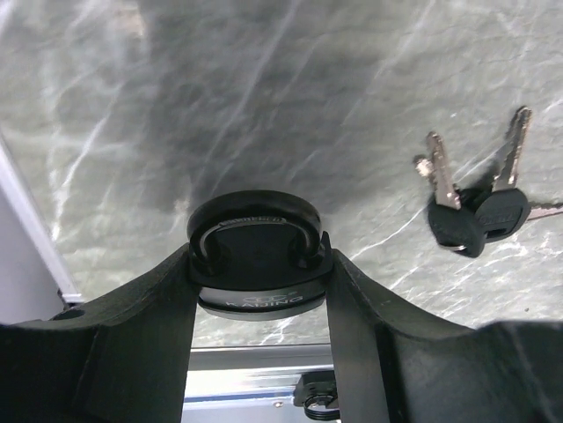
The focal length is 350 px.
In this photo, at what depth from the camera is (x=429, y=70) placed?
0.392 feet

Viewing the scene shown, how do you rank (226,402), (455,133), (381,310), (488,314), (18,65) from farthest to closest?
(226,402) > (488,314) > (455,133) > (18,65) > (381,310)

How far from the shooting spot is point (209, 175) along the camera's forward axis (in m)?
0.143

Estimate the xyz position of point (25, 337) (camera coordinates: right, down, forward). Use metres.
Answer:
(-0.033, 0.016, 0.044)

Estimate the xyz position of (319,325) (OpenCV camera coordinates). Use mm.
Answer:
(29, 81, 251)

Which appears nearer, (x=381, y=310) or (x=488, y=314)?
(x=381, y=310)

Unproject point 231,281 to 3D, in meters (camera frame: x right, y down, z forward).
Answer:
(-0.016, 0.022, 0.114)

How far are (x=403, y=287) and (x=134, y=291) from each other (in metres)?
0.179

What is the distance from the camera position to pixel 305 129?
0.132 meters

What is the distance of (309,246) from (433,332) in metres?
0.053

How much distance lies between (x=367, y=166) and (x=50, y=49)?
119mm

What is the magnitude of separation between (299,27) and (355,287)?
8.0cm

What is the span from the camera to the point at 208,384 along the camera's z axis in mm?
310

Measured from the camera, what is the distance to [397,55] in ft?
0.375

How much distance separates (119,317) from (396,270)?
172mm

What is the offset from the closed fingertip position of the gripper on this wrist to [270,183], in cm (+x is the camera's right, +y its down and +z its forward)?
(0.2, -3.1, 0.0)

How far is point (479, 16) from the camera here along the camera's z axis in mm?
108

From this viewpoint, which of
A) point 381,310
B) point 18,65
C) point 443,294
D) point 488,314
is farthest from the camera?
point 488,314

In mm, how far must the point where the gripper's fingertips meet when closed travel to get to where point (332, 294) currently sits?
35

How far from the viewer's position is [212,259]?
0.373 ft

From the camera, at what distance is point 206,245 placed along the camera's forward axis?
10.9 centimetres

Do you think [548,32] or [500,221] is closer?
[548,32]

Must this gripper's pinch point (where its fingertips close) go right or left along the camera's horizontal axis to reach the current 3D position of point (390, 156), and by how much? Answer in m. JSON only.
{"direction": "right", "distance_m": 0.052}

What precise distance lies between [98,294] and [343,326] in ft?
0.504

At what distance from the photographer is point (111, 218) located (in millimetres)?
155

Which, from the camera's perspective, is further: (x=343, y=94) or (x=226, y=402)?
(x=226, y=402)

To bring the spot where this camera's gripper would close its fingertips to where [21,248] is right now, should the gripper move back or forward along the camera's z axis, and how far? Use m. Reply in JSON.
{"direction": "forward", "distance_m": 0.020}
